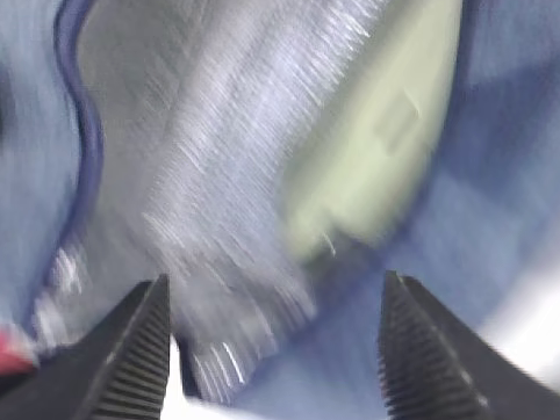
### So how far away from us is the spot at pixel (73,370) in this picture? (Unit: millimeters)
82

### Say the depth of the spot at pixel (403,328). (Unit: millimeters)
101

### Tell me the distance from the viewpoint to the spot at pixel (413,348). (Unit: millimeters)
97

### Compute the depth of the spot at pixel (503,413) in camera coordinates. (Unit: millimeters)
71

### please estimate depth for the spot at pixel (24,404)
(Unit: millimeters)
74

